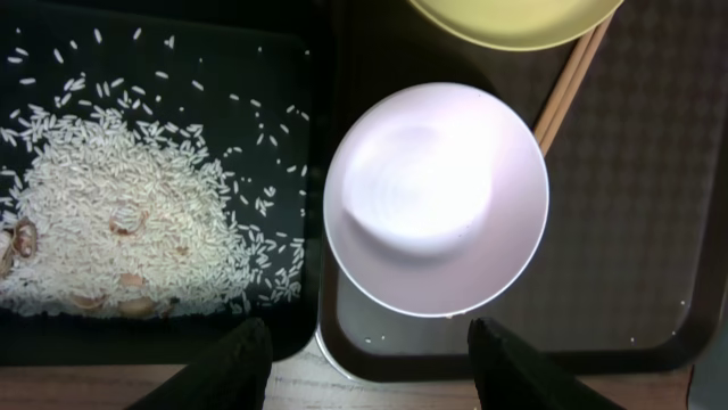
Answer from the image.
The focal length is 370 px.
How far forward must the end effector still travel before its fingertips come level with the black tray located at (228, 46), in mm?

151 millimeters.

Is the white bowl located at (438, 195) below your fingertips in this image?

No.

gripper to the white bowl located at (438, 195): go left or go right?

Pretty sure it's right.

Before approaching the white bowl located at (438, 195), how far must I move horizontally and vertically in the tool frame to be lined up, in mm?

It's 45 millimeters to the right and 24 millimeters down.

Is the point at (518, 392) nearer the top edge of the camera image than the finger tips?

No.

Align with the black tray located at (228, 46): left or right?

left

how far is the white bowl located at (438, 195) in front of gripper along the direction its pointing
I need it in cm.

Approx. 14.0 centimeters.

